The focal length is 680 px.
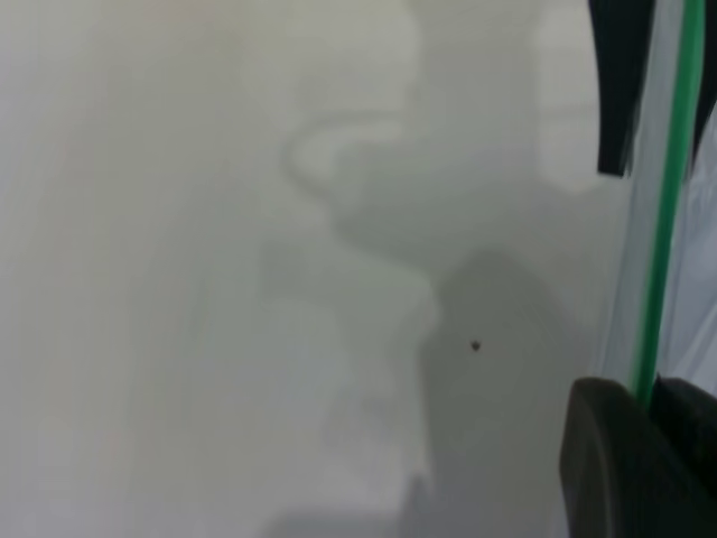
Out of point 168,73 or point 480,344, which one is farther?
point 168,73

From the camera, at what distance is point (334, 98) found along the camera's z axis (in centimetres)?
37.1

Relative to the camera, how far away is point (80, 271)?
33.5 centimetres

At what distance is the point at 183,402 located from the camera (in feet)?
1.021

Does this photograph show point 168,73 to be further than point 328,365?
Yes

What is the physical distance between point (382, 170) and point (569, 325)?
12.1cm

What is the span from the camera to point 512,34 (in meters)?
0.386

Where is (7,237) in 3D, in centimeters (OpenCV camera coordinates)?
(-17.6, -2.0, 34.1)

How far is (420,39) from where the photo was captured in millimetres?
385

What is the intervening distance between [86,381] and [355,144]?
17.5cm

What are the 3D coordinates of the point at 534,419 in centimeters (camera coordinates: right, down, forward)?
(7.6, 6.4, 31.0)

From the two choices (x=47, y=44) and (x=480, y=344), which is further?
(x=47, y=44)

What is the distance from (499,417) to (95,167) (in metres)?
0.236

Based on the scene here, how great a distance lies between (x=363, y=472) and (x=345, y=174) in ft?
0.489

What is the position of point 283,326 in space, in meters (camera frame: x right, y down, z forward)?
(-0.039, 0.024, 0.325)

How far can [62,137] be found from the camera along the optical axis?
361 millimetres

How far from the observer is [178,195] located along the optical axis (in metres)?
0.349

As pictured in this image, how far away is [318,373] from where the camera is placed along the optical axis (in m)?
0.317

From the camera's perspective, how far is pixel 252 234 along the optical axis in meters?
0.342

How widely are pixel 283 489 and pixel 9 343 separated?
0.478 feet

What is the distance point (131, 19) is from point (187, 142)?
0.287ft
